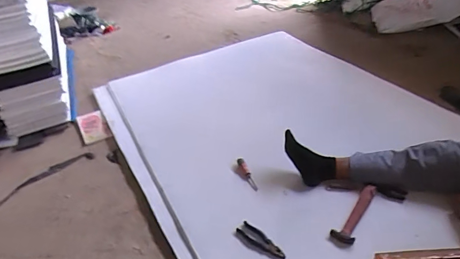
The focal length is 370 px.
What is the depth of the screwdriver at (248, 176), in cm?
148.1
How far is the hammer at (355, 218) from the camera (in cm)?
127.3
